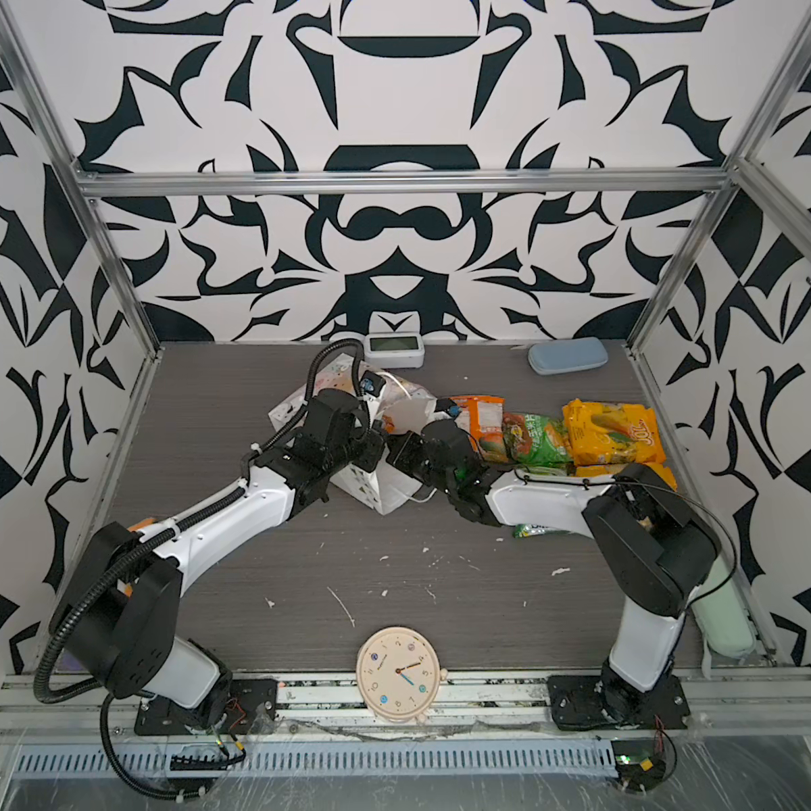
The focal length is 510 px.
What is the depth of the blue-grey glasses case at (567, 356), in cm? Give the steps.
Opposite edges: (527, 359), (607, 353)
True size ≈ 18.6 cm
Size in the image = √((607 − 527)² + (359 − 353)²) = 80 px
Depth = focal length × true size / size in the image = 510 × 18.6 / 80 = 118.6 cm
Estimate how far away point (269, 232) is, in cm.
105.9
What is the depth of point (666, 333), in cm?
117.2
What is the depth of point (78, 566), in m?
0.455
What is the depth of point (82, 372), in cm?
100.4
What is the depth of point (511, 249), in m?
1.096
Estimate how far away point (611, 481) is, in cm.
55.0
